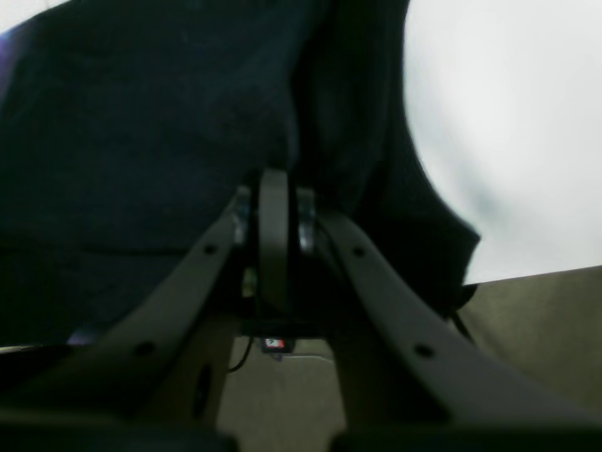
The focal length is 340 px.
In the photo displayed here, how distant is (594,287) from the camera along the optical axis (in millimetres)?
894

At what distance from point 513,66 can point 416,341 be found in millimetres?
165

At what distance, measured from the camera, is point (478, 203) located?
18.6 centimetres

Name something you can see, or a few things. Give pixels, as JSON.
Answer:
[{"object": "black cloth", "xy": [132, 156]}]

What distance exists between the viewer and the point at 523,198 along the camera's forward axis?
18.3 cm

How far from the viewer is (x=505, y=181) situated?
18.2 centimetres

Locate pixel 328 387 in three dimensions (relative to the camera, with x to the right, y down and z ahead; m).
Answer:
(0.083, 0.499, 1.071)

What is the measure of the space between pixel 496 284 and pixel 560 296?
0.520 ft

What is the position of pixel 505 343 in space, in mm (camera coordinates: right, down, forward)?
(555, 319, 965)

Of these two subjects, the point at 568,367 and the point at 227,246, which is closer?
the point at 227,246

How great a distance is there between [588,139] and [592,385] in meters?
1.134

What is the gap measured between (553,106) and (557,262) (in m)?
0.081

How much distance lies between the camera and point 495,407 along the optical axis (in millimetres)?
49

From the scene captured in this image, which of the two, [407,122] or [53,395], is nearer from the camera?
[53,395]

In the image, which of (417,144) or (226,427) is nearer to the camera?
(417,144)

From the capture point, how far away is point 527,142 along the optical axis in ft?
0.578

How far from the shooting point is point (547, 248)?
0.189 metres

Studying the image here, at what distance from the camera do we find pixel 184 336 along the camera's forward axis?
2.38 inches
